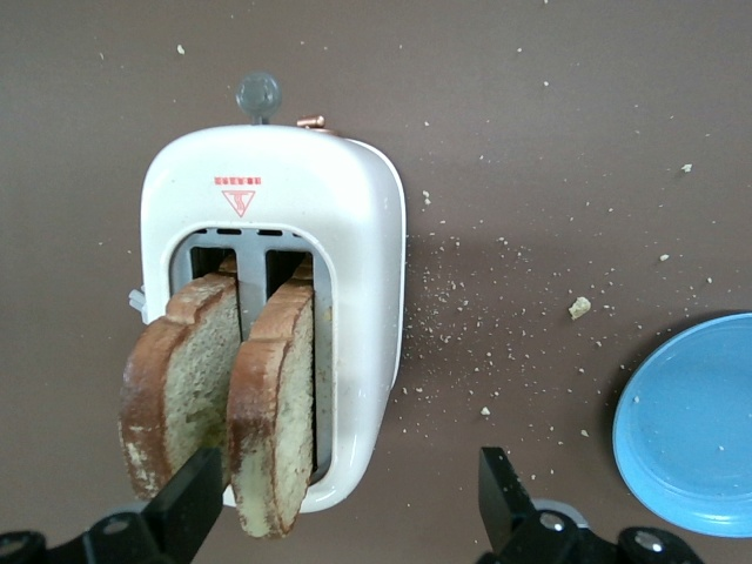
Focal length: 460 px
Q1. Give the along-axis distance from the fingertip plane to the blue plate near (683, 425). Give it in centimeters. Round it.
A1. 21 centimeters

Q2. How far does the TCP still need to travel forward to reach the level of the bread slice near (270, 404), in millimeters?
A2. 13 millimeters

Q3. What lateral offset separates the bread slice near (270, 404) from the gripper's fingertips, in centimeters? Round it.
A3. 3 centimeters left

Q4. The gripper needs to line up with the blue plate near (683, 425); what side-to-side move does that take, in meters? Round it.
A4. 0.27 meters right

